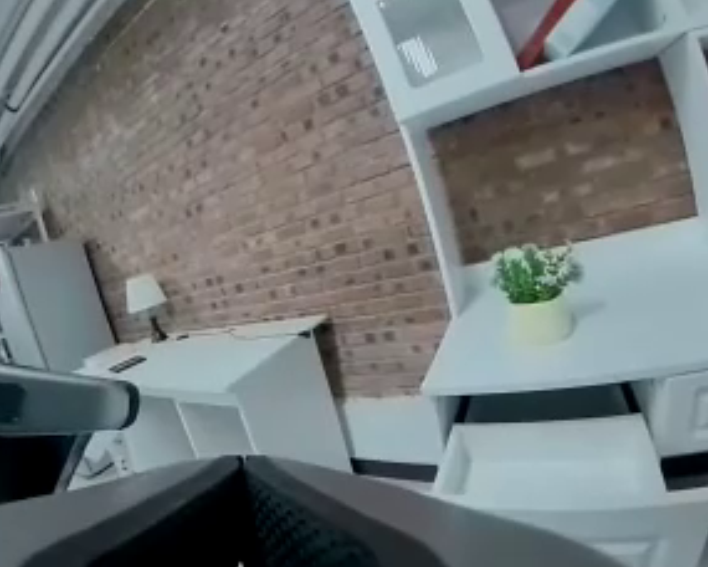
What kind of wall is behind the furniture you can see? The furniture stands in front of a brown brick-patterned wall.
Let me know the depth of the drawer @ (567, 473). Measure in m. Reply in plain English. Along the camera's viewing axis, the drawer @ (567, 473) is 0.6 m out.
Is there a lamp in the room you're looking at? Yes, there is.
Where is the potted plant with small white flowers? It is on the white desktop, above the open drawer.
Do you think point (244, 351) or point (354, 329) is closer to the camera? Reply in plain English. Of point (244, 351) and point (354, 329), nearest the camera position is point (244, 351).
